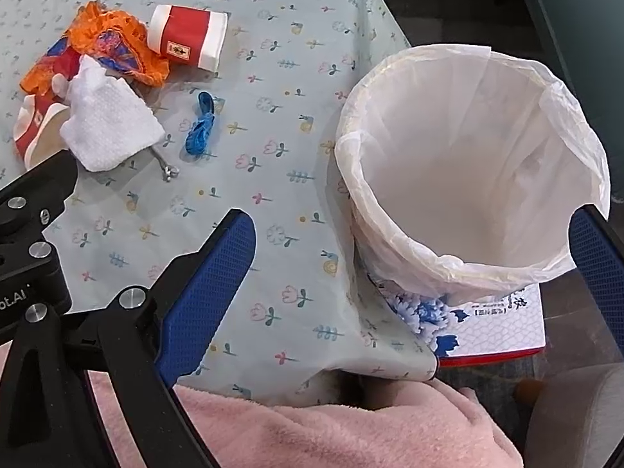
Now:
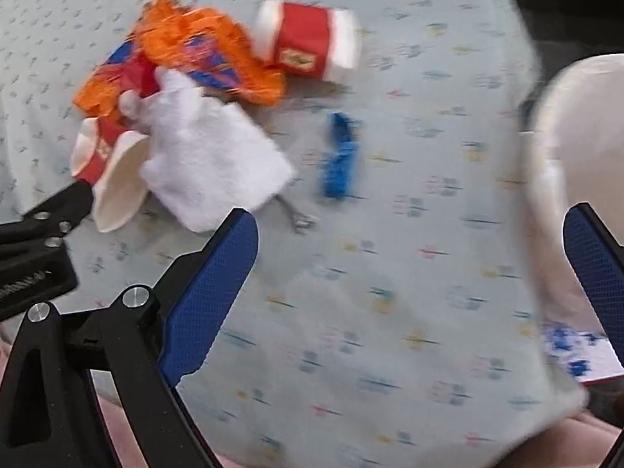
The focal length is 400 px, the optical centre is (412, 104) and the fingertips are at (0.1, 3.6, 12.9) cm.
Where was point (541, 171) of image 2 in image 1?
[341, 136]
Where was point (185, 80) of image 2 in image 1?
[94, 62]
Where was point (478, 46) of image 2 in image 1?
[327, 41]
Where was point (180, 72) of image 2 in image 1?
[92, 58]
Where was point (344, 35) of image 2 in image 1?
[216, 32]
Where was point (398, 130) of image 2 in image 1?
[250, 106]
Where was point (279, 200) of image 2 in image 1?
[156, 156]
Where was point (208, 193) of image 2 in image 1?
[102, 142]
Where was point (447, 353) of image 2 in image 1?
[266, 280]
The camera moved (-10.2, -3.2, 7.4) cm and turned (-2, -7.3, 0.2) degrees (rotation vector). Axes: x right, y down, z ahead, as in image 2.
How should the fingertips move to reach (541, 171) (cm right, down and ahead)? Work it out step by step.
In image 1: (341, 136)
Lens distortion: small
Corrected for the turn = (341, 136) rotated by (2, 7.3, -0.2) degrees = (393, 122)
Disparity in x = 393 - 541 = -148 px
Pixels from centre = 393 - 412 = -19 px
Depth = (focal length * move right - pixels from centre * move ahead) / disparity = (400 * (-10.2) - (-19) * 7.4) / (-148) = (-4080 - (-140.6)) / (-148) = -3939.4 / (-148) = 26.6 cm
Right of the camera ≈ 9.0 cm
Down from the camera ≈ 4.7 cm
From the fingertips = (right, down, depth) - fingertips = (9.0, 4.7, 26.6) - (0.1, 3.6, 12.9) = (8.9, 1.1, 13.7) cm
Between the fingers? no
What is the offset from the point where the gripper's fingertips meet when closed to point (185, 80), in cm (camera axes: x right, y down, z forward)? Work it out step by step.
In image 1: (94, 62)
Lens distortion: too large to triangulate
Depth ≈ 24.6 cm
Right of the camera ≈ -15.9 cm
Down from the camera ≈ -1.7 cm
From the fingertips = (right, down, depth) - fingertips = (-15.9, -1.7, 24.6) - (0.1, 3.6, 12.9) = (-16.0, -5.3, 11.7) cm
Between the fingers? no
